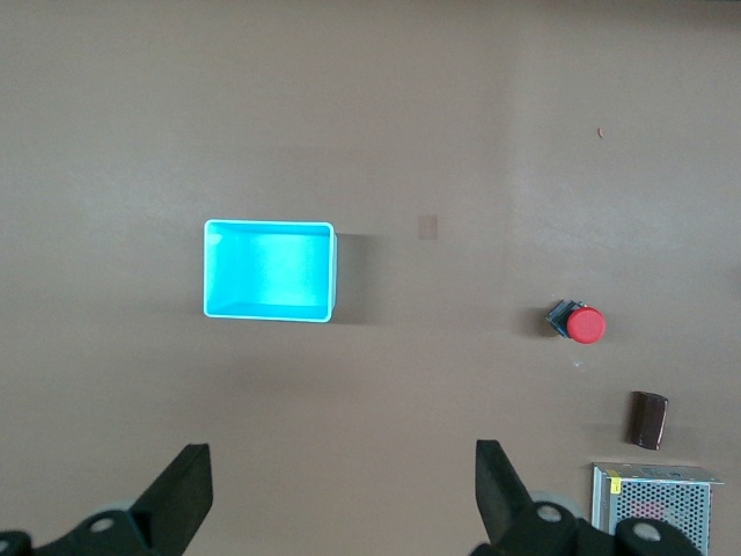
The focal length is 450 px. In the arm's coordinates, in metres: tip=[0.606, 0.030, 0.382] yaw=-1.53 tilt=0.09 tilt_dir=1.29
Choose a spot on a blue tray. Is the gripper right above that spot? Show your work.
Blue tray: at (269, 271)
Spot straight below the gripper: (392, 314)
Error right in the image ≈ -0.153 m
Error up in the image ≈ 0.055 m
Image right, in the arm's axes = (cos(yaw), sin(yaw)) = (cos(-1.53), sin(-1.53)) = (0.041, -0.999)
Image up, in the arm's axes = (-sin(yaw), cos(yaw)) = (0.999, 0.041)
Move = error right · image right + error up · image up = -0.153 · (0.041, -0.999) + 0.055 · (0.999, 0.041) = (0.049, 0.155) m
New position = tip + move = (0.606, 0.030) + (0.049, 0.155) = (0.655, 0.185) m
Length of the move = √(0.049² + 0.155²) = 0.163 m
Lined up (within 0.02 m)? 0.163 ≥ 0.02, so no
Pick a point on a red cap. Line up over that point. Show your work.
Red cap: at (585, 324)
Spot straight below the gripper: (392, 314)
Error right in the image ≈ 0.203 m
Error up in the image ≈ -0.003 m
Image right, in the arm's axes = (cos(yaw), sin(yaw)) = (cos(-1.53), sin(-1.53)) = (0.041, -0.999)
Image up, in the arm's axes = (-sin(yaw), cos(yaw)) = (0.999, 0.041)
Move = error right · image right + error up · image up = 0.203 · (0.041, -0.999) + (-0.003) · (0.999, 0.041) = (0.005, -0.203) m
New position = tip + move = (0.606, 0.030) + (0.005, -0.203) = (0.611, -0.173) m
Length of the move = √(0.005² + (-0.203)²) = 0.203 m
Lined up before moving (within 0.02 m)? 0.203 ≥ 0.02, so no
